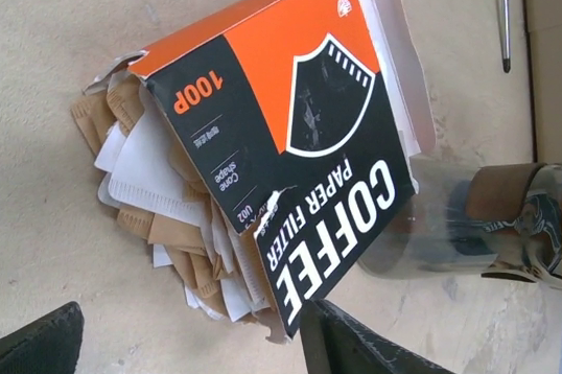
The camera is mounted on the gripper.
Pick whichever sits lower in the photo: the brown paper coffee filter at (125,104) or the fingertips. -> In the photo, the fingertips appear lower than the brown paper coffee filter at (125,104).
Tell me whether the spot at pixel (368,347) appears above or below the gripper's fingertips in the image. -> In the image, the spot at pixel (368,347) is below the gripper's fingertips.
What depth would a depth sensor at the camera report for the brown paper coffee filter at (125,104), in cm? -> 18.4 cm, roughly.
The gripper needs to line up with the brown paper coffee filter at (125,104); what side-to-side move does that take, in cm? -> Probably 3.2 cm to the left.
